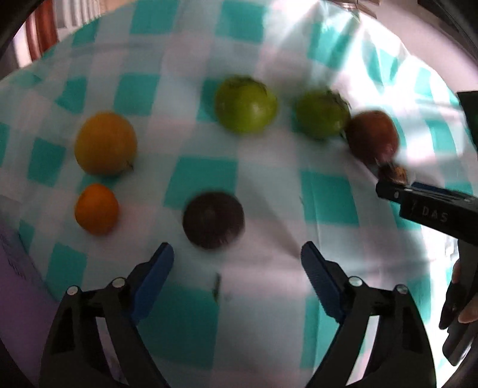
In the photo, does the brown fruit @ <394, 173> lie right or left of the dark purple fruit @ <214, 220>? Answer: Right
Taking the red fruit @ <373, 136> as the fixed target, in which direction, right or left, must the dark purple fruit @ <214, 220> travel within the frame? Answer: Right
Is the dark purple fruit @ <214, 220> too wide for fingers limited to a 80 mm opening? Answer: Nope
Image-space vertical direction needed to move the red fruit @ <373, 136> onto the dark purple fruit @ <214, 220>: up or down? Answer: Down
